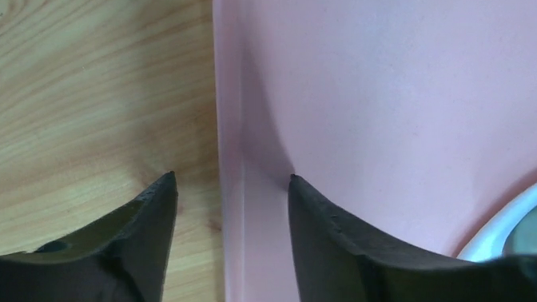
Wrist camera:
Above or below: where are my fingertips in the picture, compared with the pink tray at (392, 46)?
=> below
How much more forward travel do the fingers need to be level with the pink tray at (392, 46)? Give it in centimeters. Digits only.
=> 2.5
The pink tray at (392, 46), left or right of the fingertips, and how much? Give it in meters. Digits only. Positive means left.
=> -0.058
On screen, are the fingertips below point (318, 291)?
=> no
